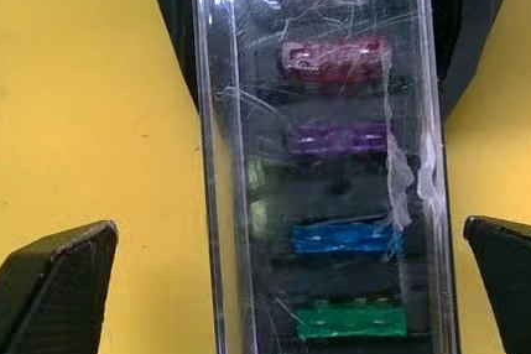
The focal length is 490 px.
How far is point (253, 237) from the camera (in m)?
0.101
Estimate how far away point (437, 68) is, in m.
0.107
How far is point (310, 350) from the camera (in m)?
0.098
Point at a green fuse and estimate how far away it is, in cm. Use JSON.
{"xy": [327, 321], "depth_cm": 9.8}
